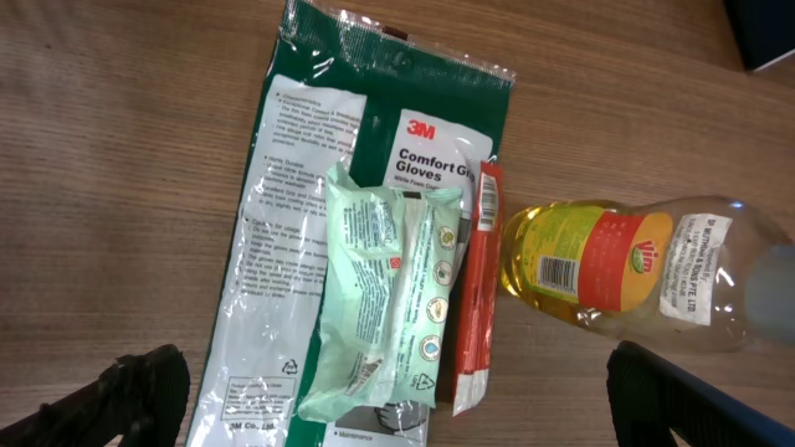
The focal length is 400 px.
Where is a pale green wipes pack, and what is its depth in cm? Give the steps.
Position in the image: (393, 225)
Edges: (367, 405), (395, 189)
Span in pixels = sqrt((395 - 367)**2 + (405 - 189)**2) = 218 px
Physical span ~ 10.8 cm
Distance = focal length * physical span / span in pixels = 400 * 10.8 / 218 = 19.8 cm
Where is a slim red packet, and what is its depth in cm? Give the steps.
Position in the image: (473, 347)
Edges: (467, 409), (491, 164)
Span in pixels = sqrt((491 - 467)**2 + (409 - 164)**2) = 246 px
Physical span ~ 14.2 cm
Distance = focal length * physical span / span in pixels = 400 * 14.2 / 246 = 23.1 cm
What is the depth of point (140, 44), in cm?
20.6
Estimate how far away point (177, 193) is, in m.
0.211
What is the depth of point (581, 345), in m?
0.270
